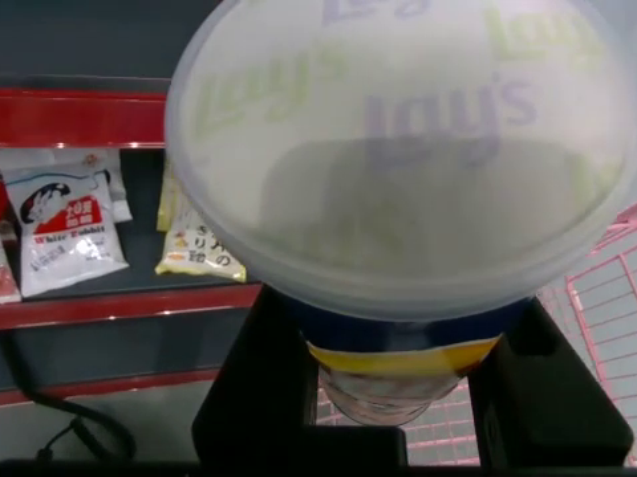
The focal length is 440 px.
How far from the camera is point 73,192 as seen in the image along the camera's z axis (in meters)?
0.674

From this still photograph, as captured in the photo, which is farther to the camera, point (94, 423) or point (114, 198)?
point (94, 423)

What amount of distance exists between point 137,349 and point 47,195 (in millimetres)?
458

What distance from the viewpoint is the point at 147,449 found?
1014 millimetres

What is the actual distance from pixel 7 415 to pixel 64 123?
3.064 ft

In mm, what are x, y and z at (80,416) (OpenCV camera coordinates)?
(-519, 392, 1002)

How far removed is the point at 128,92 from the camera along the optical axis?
1.027 ft

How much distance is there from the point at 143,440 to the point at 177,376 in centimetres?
16.8

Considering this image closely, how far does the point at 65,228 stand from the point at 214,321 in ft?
1.470

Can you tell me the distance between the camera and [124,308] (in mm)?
679

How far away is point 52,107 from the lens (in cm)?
30.7

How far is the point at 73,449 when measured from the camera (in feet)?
3.213

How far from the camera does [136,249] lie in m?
0.695

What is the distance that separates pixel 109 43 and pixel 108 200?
402 mm

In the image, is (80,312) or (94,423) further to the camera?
(94,423)

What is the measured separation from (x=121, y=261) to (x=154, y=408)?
1.703 feet

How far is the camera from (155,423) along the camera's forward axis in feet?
3.389

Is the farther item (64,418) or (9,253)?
(64,418)

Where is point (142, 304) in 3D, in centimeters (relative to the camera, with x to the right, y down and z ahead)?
(-26.2, 9.9, 67.9)

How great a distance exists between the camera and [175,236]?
2.252 ft

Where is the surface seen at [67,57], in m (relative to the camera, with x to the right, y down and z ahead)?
(-0.170, -0.123, 0.313)
